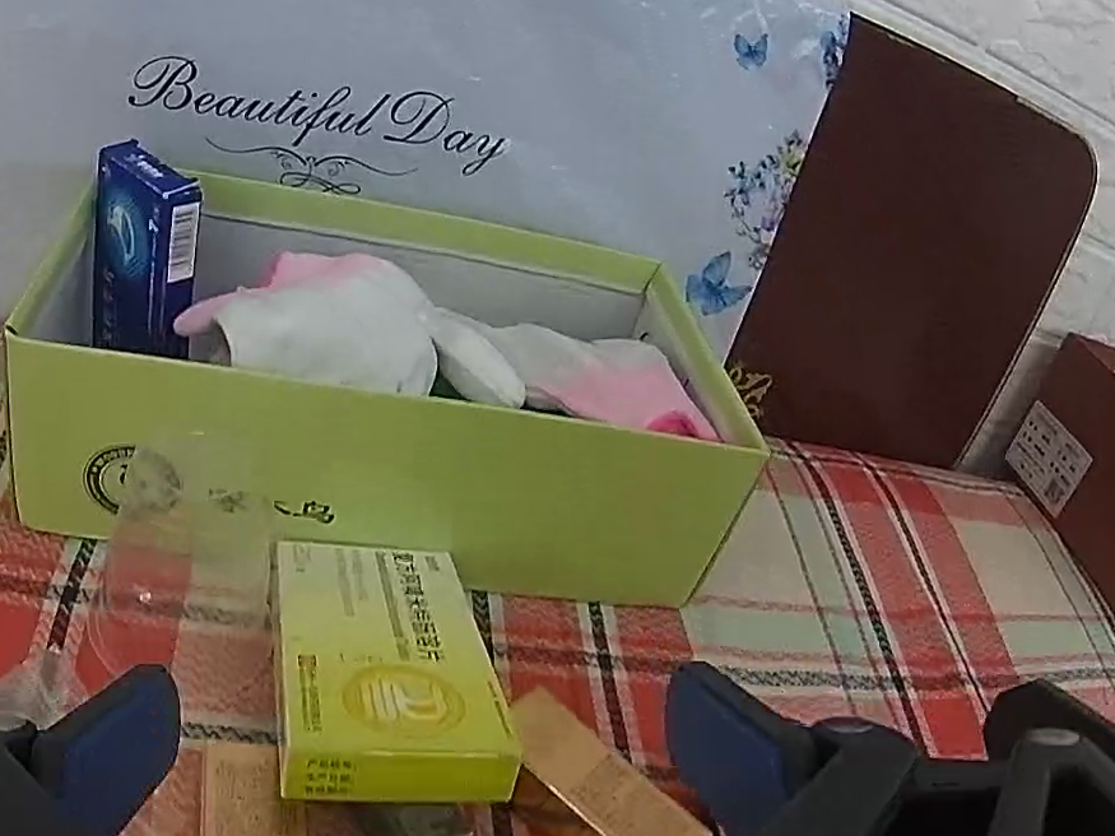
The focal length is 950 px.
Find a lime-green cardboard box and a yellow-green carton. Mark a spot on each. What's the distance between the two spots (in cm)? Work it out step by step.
Lime-green cardboard box: at (535, 500), depth ≈ 34.8 cm
Yellow-green carton: at (394, 707), depth ≈ 26.6 cm
Gap in the image plane ≈ 7.5 cm
Depth gap = 34.8 − 26.6 = 8.2 cm
Total distance = √(gap in the image plane² + depth gap²) = √(7.5² + 8.2²) = 11.1 cm
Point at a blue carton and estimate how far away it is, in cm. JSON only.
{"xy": [147, 207], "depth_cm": 36.0}
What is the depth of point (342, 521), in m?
0.35
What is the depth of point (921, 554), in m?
0.47
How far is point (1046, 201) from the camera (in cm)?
46.4
